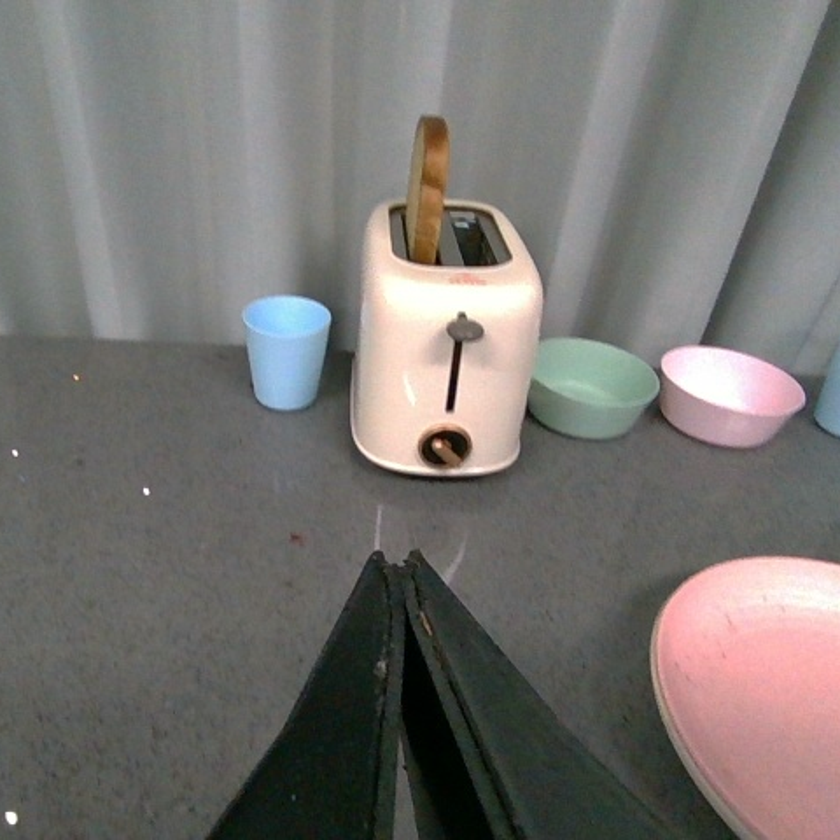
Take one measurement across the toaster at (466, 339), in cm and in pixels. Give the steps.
Physical span ≈ 12.7 cm
Edge pixels: (359, 330), (535, 346)
Apparent span = √((535 - 359)² + (346 - 330)²) = 177 px
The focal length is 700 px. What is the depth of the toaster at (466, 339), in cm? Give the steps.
Distance from the camera = focal length · physical span / apparent span = 700 · 12.7 / 177 = 50.2 cm
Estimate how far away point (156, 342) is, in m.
0.76
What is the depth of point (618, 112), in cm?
60.0
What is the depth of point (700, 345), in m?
0.76
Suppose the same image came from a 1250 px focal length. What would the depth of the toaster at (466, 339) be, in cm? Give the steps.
Distance from the camera = focal length · physical span / apparent span = 1250 · 12.7 / 177 = 89.7 cm
